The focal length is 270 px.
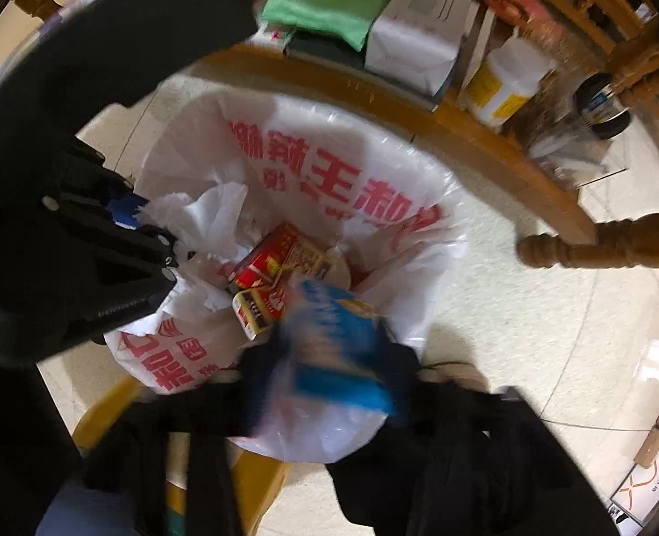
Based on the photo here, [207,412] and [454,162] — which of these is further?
[454,162]

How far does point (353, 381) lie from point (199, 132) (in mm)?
189

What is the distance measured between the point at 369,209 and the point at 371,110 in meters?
0.12

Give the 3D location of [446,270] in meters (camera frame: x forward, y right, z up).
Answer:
(0.146, 0.066, -0.002)

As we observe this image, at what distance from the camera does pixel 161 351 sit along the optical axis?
186 millimetres

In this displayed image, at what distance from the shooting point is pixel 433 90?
0.17 meters

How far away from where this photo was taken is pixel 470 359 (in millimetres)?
379

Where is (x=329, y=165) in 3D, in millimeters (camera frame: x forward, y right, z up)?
(175, 0, 69)

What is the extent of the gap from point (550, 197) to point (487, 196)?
180 mm

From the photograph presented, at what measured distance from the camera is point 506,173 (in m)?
0.21

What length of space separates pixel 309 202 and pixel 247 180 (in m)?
0.06

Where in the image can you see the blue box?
[342, 342]

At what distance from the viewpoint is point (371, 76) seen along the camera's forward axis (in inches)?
7.28

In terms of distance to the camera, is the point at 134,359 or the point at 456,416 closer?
the point at 456,416

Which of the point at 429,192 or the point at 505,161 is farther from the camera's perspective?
the point at 505,161

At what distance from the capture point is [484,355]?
1.242ft

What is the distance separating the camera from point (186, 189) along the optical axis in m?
0.19

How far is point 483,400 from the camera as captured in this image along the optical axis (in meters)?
0.07
